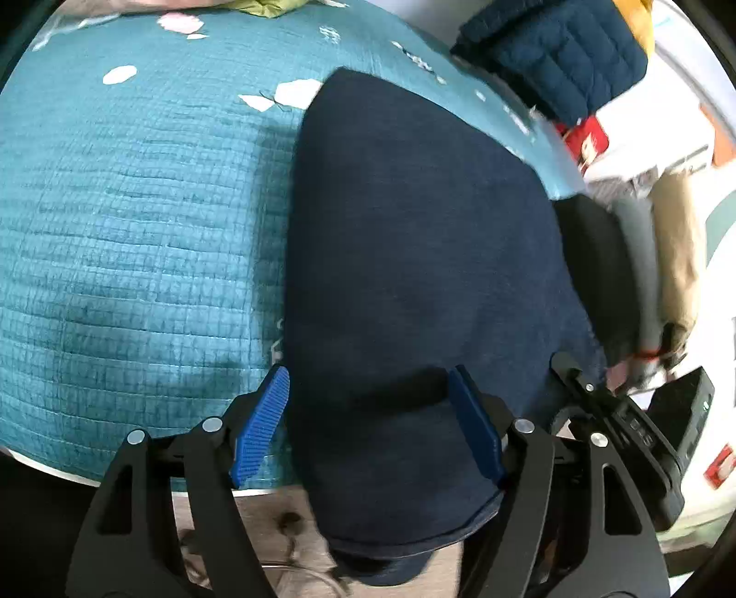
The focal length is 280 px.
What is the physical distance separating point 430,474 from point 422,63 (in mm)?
777

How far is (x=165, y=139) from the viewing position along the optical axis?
17.0 cm

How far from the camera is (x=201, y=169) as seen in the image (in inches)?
7.23

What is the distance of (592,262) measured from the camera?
11.66 inches

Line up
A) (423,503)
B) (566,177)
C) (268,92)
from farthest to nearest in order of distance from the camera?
1. (566,177)
2. (268,92)
3. (423,503)

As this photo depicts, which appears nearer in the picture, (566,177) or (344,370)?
(344,370)

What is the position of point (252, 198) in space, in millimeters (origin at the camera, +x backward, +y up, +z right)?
(-202, 79, -93)

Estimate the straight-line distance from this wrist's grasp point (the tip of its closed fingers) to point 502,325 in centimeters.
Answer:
7.3

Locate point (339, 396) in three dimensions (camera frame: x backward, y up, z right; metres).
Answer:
(-0.114, -0.043, -0.013)

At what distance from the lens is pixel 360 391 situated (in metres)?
0.114

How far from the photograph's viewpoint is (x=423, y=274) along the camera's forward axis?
12.7 cm

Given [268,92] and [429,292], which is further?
[268,92]

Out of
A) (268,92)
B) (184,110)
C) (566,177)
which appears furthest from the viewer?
(566,177)

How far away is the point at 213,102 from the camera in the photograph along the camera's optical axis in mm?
204

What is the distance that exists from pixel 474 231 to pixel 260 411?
13.1 cm

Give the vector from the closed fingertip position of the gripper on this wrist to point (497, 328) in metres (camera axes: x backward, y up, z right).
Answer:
(-0.003, 0.018, 0.066)

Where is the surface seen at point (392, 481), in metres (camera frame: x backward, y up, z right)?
(-0.106, -0.084, 0.011)

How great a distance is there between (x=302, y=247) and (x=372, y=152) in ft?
0.212

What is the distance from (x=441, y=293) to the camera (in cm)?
12.7

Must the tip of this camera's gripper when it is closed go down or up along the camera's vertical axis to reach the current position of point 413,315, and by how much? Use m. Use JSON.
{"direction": "up", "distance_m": 0.026}

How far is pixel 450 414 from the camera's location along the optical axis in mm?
118

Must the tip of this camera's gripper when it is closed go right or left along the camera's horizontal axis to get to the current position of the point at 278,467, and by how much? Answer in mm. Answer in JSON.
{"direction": "left", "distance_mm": 54}

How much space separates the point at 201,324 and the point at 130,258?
7.3 centimetres

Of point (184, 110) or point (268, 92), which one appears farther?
point (268, 92)

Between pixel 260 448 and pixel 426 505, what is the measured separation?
0.279 ft

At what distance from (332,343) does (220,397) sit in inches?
3.69

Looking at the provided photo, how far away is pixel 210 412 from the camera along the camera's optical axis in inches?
5.60
